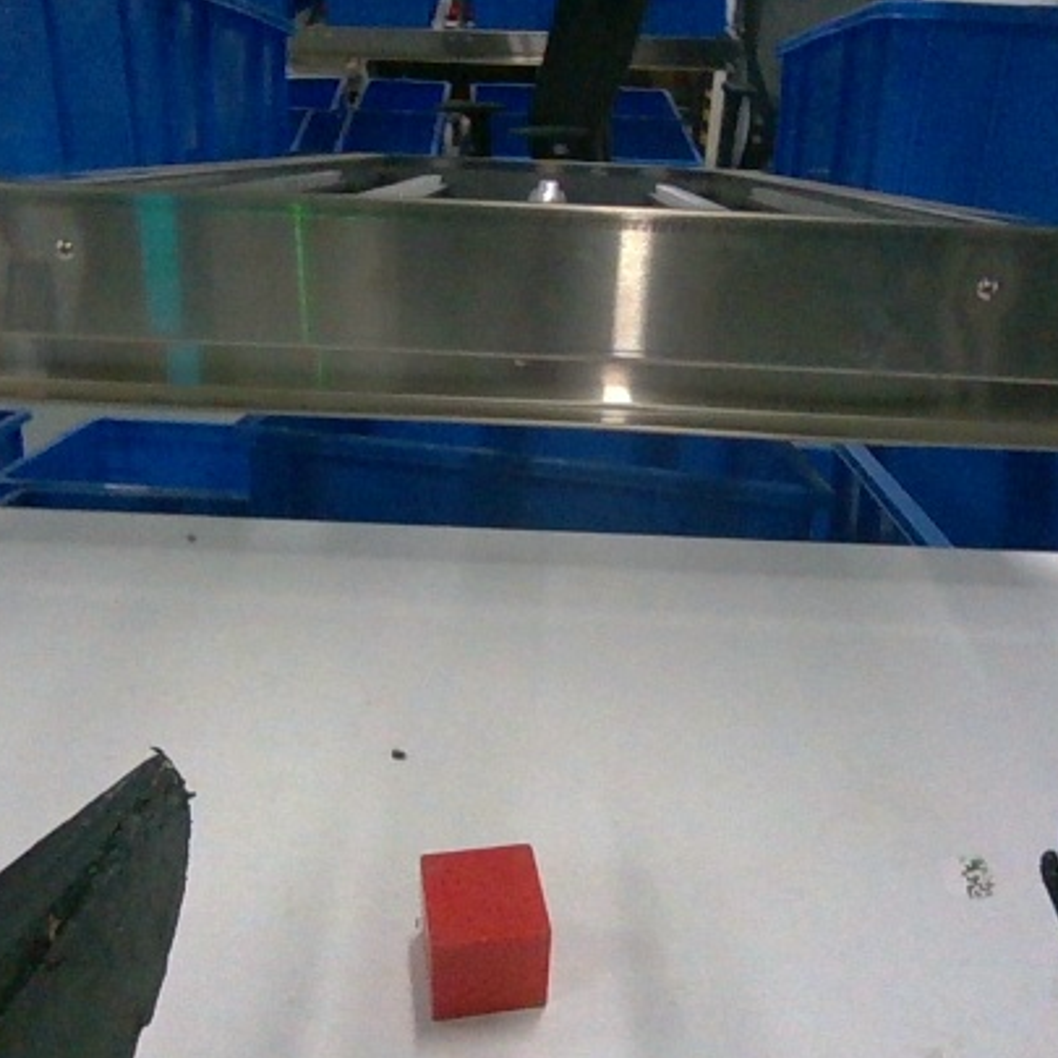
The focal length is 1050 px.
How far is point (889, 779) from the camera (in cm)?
41.4
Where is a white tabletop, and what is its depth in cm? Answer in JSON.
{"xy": [717, 672], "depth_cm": 47.1}
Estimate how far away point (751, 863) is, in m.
0.372
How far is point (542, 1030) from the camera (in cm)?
30.8
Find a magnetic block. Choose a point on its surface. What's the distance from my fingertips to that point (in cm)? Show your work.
Where the fingertips would meet: pixel (621, 798), depth ≈ 10.1 cm
Magnetic block: pixel (484, 931), depth ≈ 29.9 cm
Ahead = object depth - fingertip depth = 29.9 - 10.1 = 19.8 cm
Right of the fingertips ≈ -2.2 cm
Down from the fingertips ≈ 8.3 cm
Straight-line distance = √(ahead² + right² + down²) = √(19.8² + (-2.2)² + 8.3²) = 21.6 cm
